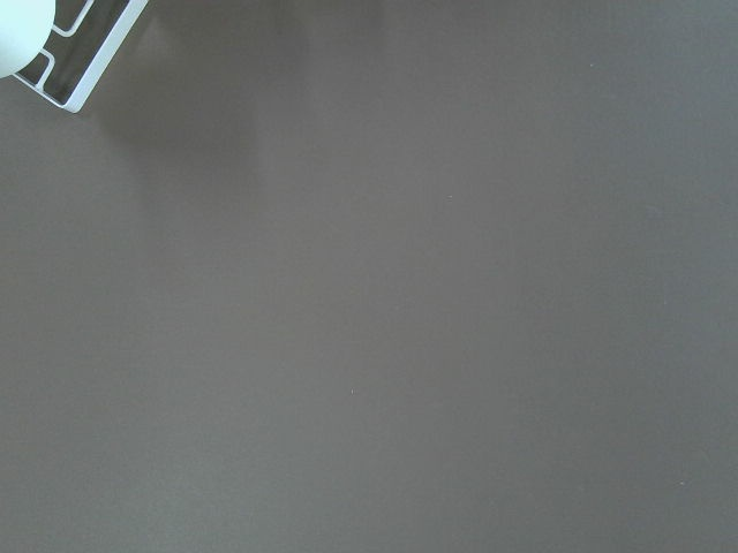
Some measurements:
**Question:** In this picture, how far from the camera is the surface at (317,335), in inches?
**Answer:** 14.4in, roughly.

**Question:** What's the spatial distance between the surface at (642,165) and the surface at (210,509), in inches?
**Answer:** Roughly 14.7in in a straight line.

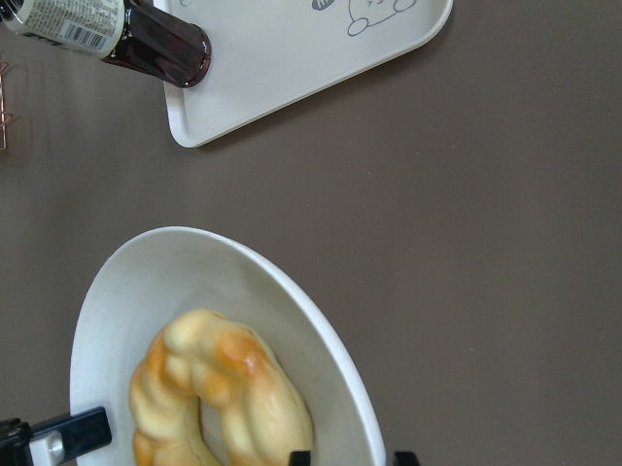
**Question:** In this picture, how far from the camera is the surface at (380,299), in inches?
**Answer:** 13.9in, roughly.

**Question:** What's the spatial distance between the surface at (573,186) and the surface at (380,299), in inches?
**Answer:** Roughly 6.1in in a straight line.

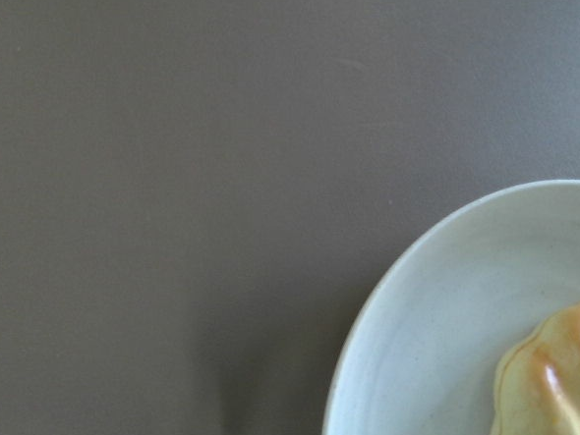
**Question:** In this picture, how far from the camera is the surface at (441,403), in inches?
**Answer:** 7.0in, roughly.

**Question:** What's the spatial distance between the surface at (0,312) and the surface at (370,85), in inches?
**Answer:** Roughly 6.5in in a straight line.

